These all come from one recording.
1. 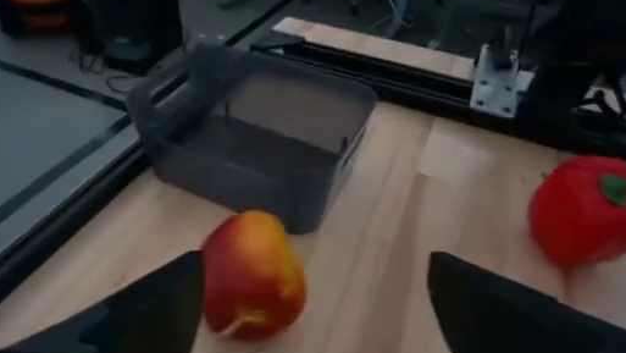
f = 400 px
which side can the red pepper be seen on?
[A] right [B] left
A
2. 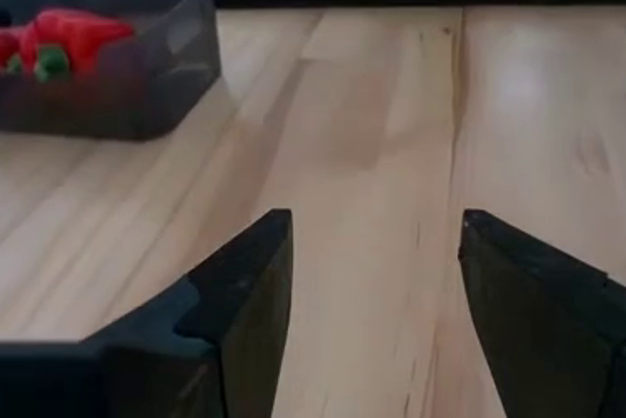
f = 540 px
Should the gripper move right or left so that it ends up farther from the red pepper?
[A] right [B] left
A
